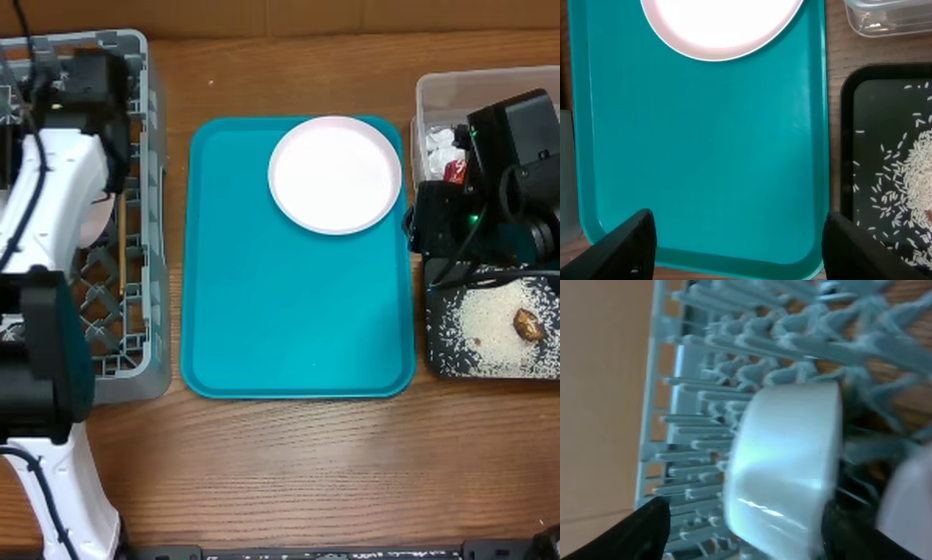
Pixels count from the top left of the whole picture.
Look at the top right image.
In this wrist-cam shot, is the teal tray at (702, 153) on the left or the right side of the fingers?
left
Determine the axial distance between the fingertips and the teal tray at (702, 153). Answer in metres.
0.218 metres
